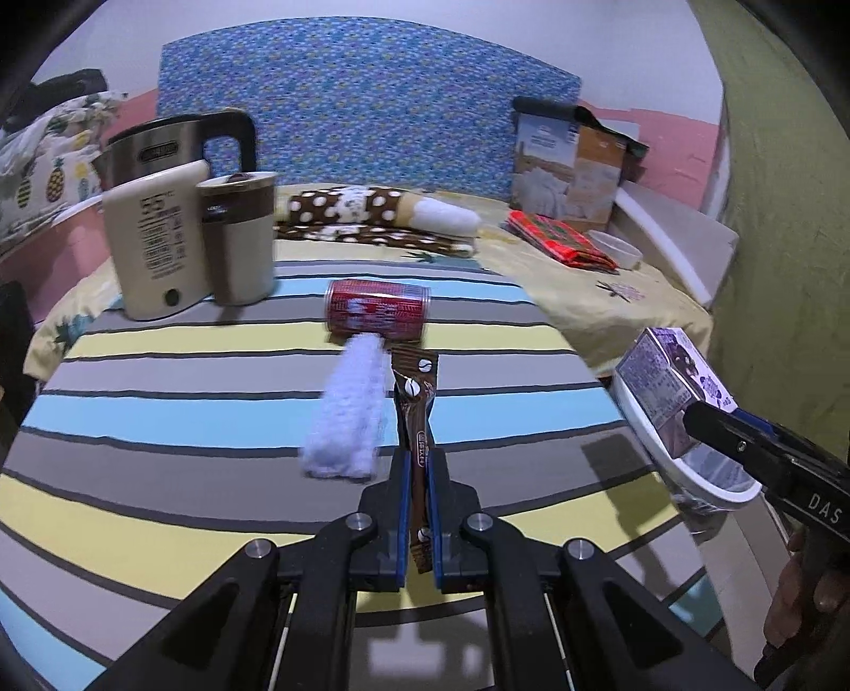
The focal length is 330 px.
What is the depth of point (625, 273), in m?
0.92
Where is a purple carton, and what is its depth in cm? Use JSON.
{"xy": [665, 372], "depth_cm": 14.1}
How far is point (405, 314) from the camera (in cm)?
26.5
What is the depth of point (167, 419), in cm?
18.5
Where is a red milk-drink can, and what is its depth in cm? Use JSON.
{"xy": [393, 310], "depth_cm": 26.3}
